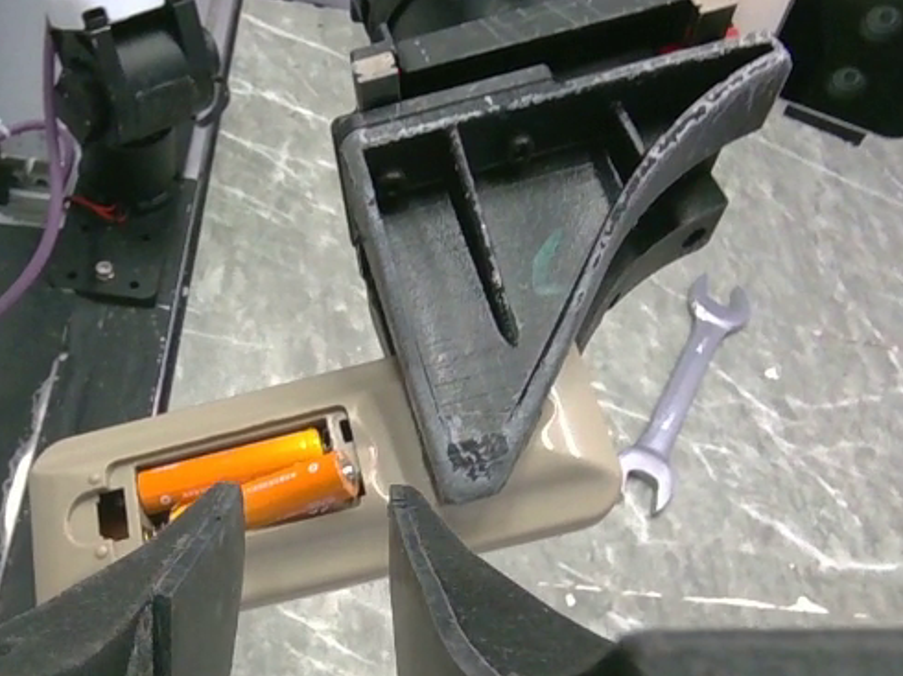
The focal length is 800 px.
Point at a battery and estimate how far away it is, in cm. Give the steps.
Location: (174, 485)
Edge pixels: (138, 496), (320, 435)
Apparent size = √((320 − 138)² + (496 − 435)²) = 192 px
True size ≈ 4.2 cm
Depth = focal length × true size / apparent size = 800 × 4.2 / 192 = 17.5 cm
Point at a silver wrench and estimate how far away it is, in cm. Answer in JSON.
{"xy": [721, 319], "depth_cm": 60.7}
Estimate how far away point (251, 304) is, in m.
0.543
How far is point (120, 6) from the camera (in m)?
0.423
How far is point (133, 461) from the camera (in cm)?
18.1
